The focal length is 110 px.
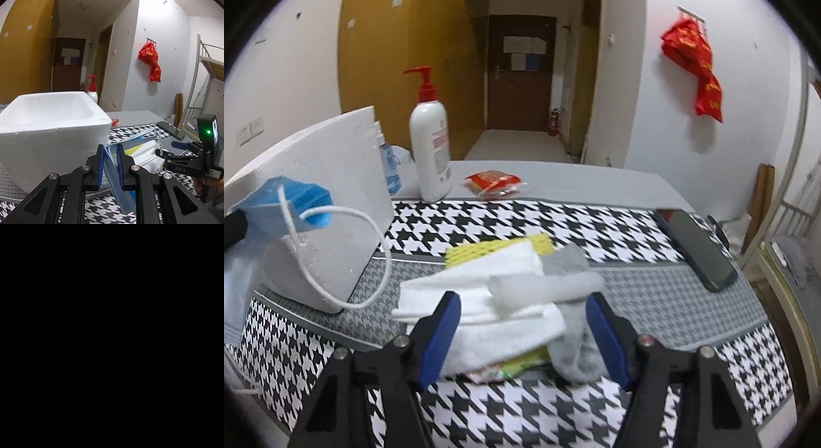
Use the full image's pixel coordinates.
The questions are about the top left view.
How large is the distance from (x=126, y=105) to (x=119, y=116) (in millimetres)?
1027

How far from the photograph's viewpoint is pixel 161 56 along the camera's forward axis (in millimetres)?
1452

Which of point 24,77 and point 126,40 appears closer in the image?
point 24,77

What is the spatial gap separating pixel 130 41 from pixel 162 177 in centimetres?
159.1

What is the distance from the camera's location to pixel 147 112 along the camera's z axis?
0.685m

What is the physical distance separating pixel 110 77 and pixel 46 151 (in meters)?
1.850

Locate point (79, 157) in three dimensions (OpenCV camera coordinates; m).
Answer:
(-0.044, 0.060, 0.129)

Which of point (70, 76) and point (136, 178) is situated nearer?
point (136, 178)

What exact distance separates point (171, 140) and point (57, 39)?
399.3 cm

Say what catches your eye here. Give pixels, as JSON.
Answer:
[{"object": "blue mask", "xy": [118, 181]}, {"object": "metal bunk bed", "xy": [219, 69]}]

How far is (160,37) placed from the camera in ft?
4.234

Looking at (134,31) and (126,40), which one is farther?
(126,40)

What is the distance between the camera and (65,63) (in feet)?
10.214

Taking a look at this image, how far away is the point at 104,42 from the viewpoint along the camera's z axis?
2315mm

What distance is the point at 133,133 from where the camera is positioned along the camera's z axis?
1.370ft

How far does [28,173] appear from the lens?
97mm

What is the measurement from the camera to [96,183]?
59 millimetres

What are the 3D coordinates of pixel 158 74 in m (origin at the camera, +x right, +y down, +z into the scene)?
(0.708, -0.588, 1.445)
